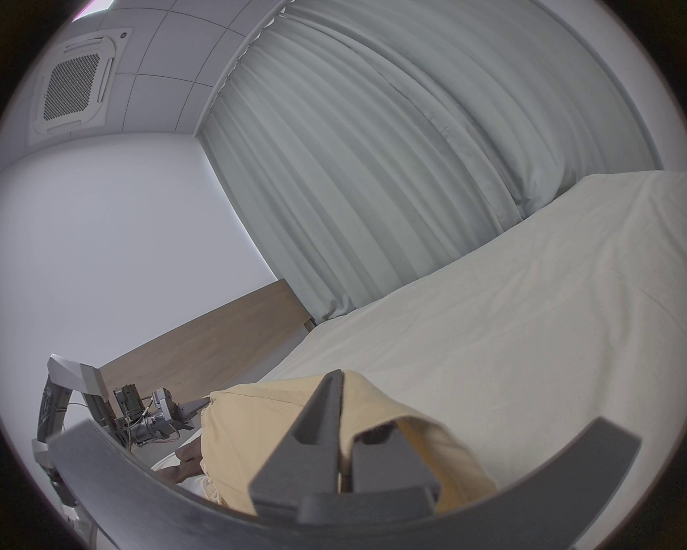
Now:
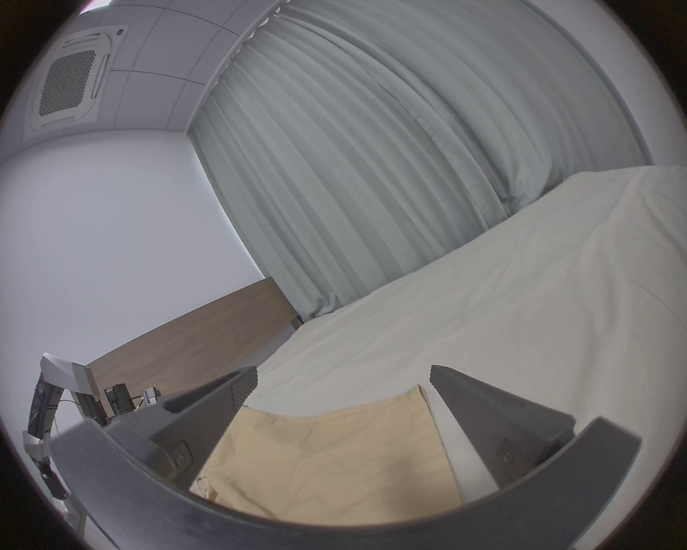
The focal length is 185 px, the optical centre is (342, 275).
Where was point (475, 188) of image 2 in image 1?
[490, 190]
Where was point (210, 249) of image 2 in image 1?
[223, 252]
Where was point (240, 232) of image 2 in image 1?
[252, 235]
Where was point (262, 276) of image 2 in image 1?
[275, 278]
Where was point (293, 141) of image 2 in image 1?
[304, 143]
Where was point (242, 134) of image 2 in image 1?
[252, 136]
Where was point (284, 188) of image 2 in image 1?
[297, 190]
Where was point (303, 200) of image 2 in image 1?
[316, 202]
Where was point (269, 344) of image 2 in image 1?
[283, 346]
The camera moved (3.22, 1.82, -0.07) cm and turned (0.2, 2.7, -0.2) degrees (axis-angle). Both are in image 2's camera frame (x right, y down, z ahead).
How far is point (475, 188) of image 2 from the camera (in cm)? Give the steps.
Same point in image 1: (490, 190)
Lens distortion: too large to triangulate
Estimated depth ≈ 70.3 cm
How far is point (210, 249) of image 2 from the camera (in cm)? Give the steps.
Same point in image 1: (223, 252)
Lens distortion: too large to triangulate
Estimated depth ≈ 122.1 cm
